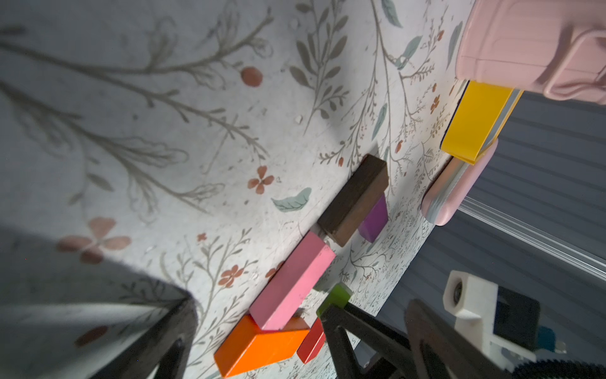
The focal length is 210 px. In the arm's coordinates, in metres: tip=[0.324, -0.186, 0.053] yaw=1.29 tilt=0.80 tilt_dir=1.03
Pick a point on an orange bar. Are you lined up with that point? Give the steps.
Orange bar: at (253, 348)
Where the gripper would land if it went straight down: (256, 258)
Offset right in the picture ≈ -0.019 m
Offset up in the picture ≈ -0.049 m
Picture right, in the arm's axes = (cos(yaw), sin(yaw)) = (cos(1.29), sin(1.29)) = (0.277, 0.961)
Picture up, in the arm's axes = (-sin(yaw), cos(yaw)) = (-0.961, 0.277)
Move = offset right × picture right + offset up × picture up = -0.019 × (0.277, 0.961) + (-0.049) × (-0.961, 0.277) = (0.042, -0.032) m
Goal = tip + move = (0.324, -0.186) + (0.042, -0.032) = (0.366, -0.218) m
Length of the move = √(0.042² + (-0.032)²) = 0.053 m
Lined up (within 0.02 m)? 0.053 ≥ 0.02, so no
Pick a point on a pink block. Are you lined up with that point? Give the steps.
Pink block: at (274, 307)
Where the gripper would land if it went straight down: (256, 258)
Offset right in the picture ≈ 0.000 m
Offset up in the picture ≈ -0.031 m
Picture right, in the arm's axes = (cos(yaw), sin(yaw)) = (cos(1.29), sin(1.29)) = (0.277, 0.961)
Picture up, in the arm's axes = (-sin(yaw), cos(yaw)) = (-0.961, 0.277)
Move = offset right × picture right + offset up × picture up = 0.000 × (0.277, 0.961) + (-0.031) × (-0.961, 0.277) = (0.030, -0.009) m
Goal = tip + move = (0.324, -0.186) + (0.030, -0.009) = (0.354, -0.195) m
Length of the move = √(0.030² + (-0.009)²) = 0.031 m
Lined up (within 0.02 m)? 0.031 ≥ 0.02, so no
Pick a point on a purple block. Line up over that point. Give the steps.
Purple block: at (373, 224)
Where the gripper would land if it went straight down: (256, 258)
Offset right in the picture ≈ 0.103 m
Offset up in the picture ≈ -0.037 m, ignoring height (the point only appears above the landing spot because of the viewpoint)
Picture right, in the arm's axes = (cos(yaw), sin(yaw)) = (cos(1.29), sin(1.29)) = (0.277, 0.961)
Picture up, in the arm's axes = (-sin(yaw), cos(yaw)) = (-0.961, 0.277)
Move = offset right × picture right + offset up × picture up = 0.103 × (0.277, 0.961) + (-0.037) × (-0.961, 0.277) = (0.064, 0.089) m
Goal = tip + move = (0.324, -0.186) + (0.064, 0.089) = (0.388, -0.097) m
Length of the move = √(0.064² + 0.089²) = 0.110 m
Lined up already (within 0.02 m)? 0.110 ≥ 0.02, so no
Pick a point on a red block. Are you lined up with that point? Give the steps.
Red block: at (310, 348)
Where the gripper would land if it went straight down: (256, 258)
Offset right in the picture ≈ 0.035 m
Offset up in the picture ≈ -0.173 m
Picture right, in the arm's axes = (cos(yaw), sin(yaw)) = (cos(1.29), sin(1.29)) = (0.277, 0.961)
Picture up, in the arm's axes = (-sin(yaw), cos(yaw)) = (-0.961, 0.277)
Move = offset right × picture right + offset up × picture up = 0.035 × (0.277, 0.961) + (-0.173) × (-0.961, 0.277) = (0.176, -0.014) m
Goal = tip + move = (0.324, -0.186) + (0.176, -0.014) = (0.500, -0.200) m
Length of the move = √(0.176² + (-0.014)²) = 0.177 m
Lined up (within 0.02 m)? 0.177 ≥ 0.02, so no
